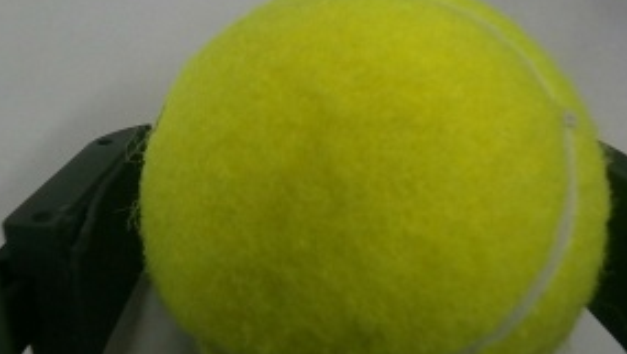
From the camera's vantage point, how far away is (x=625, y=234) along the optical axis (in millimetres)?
81

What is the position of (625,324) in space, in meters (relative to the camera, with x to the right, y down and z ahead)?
(0.051, 0.024, 0.081)

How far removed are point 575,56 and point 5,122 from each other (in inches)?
6.15

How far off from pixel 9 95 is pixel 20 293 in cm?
6.1

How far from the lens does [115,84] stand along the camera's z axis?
110 mm

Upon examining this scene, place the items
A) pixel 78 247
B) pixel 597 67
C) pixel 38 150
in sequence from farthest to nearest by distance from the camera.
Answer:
pixel 597 67, pixel 38 150, pixel 78 247

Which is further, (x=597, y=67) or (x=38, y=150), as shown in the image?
(x=597, y=67)

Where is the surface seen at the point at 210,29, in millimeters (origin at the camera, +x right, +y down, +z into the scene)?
(-27, -38, 121)

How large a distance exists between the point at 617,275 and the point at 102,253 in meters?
0.08

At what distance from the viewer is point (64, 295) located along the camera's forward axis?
0.07 metres

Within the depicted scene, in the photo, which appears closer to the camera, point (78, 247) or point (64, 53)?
point (78, 247)

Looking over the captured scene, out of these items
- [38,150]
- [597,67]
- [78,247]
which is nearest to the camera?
[78,247]

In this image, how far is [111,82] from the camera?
11.0 cm

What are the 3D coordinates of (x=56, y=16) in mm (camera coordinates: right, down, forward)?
(-64, -40, 113)

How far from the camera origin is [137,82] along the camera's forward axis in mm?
112

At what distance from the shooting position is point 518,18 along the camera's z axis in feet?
0.48

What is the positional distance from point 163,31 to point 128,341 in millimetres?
73

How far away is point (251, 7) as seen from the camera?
126 mm

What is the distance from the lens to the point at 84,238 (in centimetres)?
6.7

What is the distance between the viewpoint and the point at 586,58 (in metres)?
0.15

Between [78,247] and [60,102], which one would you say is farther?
[60,102]

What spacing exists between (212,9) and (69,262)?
0.08 m

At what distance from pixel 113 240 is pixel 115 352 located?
0.03 metres
